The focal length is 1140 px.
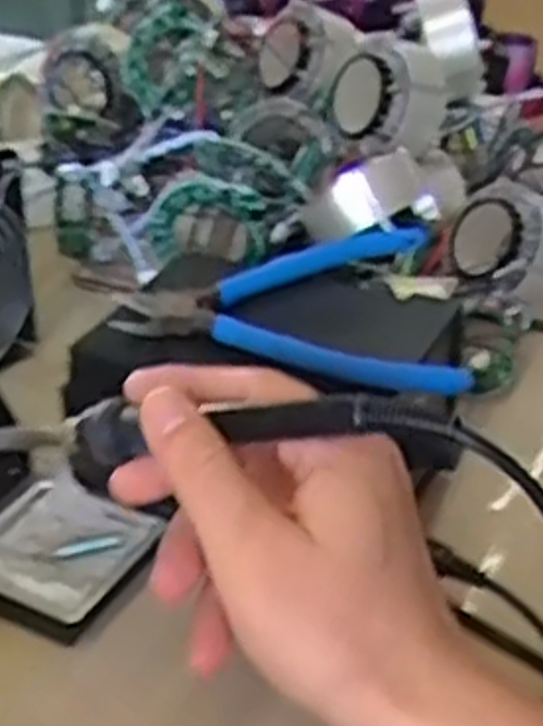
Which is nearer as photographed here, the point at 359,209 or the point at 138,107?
the point at 359,209

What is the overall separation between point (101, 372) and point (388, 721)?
0.657 ft

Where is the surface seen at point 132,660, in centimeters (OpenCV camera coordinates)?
(-5.3, 11.4, 42.7)

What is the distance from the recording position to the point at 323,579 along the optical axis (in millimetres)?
325

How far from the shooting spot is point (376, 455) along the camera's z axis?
347 mm

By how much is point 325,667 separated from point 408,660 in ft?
0.081

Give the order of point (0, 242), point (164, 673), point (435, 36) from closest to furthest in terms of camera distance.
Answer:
point (164, 673), point (0, 242), point (435, 36)

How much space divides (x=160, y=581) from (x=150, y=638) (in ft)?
0.237

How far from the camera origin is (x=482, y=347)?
1.908ft

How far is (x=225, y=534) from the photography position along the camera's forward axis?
1.080ft

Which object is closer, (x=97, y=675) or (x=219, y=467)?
(x=219, y=467)

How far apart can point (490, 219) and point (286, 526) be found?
0.352 meters

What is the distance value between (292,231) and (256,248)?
5.4 centimetres

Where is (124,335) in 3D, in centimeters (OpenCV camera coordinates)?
(-6.0, -1.1, 46.9)

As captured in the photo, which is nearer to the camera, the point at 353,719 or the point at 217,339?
the point at 353,719

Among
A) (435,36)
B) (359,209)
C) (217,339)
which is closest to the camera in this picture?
(217,339)

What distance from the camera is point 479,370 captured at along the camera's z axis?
0.574 meters

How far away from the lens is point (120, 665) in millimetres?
426

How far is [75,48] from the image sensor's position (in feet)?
2.471

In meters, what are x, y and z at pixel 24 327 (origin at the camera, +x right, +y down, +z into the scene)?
(-0.130, -0.018, 0.601)

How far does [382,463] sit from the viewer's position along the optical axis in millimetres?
349

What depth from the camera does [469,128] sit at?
0.696 m

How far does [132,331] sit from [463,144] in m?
0.311
